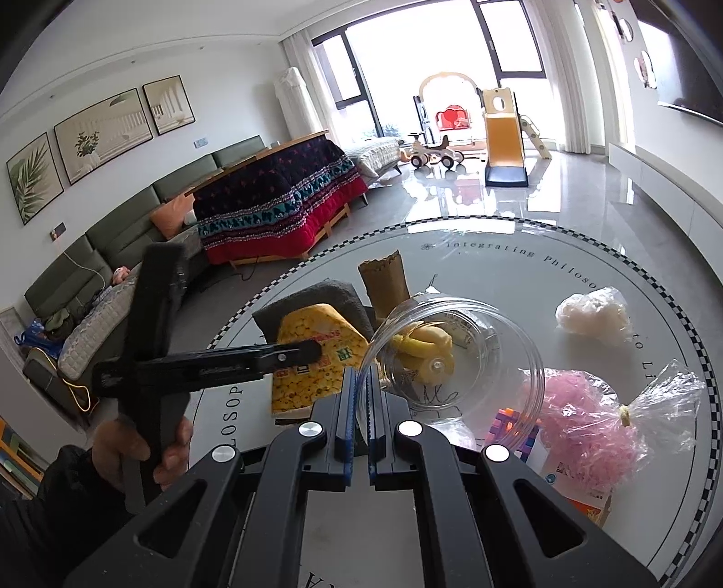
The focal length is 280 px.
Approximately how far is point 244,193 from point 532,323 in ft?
4.735

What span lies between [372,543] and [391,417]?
0.556ft

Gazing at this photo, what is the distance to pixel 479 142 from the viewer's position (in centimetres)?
238.0

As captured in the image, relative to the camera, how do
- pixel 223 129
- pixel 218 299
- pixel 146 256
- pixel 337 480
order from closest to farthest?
pixel 337 480 < pixel 146 256 < pixel 218 299 < pixel 223 129

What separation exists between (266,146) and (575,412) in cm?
357.3

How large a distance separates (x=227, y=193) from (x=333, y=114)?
256.8cm

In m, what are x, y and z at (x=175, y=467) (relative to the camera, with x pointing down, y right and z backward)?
(0.126, -0.139, -0.142)

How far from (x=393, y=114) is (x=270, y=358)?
147.17 inches

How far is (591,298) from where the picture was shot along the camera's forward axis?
9.10 inches

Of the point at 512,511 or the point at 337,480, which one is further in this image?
the point at 337,480

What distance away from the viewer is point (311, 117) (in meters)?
2.954

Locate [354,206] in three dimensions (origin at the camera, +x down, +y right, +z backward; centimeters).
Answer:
(-69.6, -5.3, -212.9)

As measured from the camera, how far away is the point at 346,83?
294.0cm

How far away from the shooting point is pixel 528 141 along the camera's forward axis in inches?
88.49

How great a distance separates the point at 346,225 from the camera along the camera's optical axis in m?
1.842

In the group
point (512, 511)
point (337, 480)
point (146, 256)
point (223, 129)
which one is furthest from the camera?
point (223, 129)

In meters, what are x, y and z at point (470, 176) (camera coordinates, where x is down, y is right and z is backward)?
(-1.031, 0.939, -2.129)

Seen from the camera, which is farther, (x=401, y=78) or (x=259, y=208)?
(x=401, y=78)

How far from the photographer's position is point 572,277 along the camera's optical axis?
1.035 feet

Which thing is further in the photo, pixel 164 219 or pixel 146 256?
pixel 164 219

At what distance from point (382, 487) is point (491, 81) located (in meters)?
3.486

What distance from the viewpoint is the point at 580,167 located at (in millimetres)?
1813

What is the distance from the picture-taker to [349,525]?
17.1cm
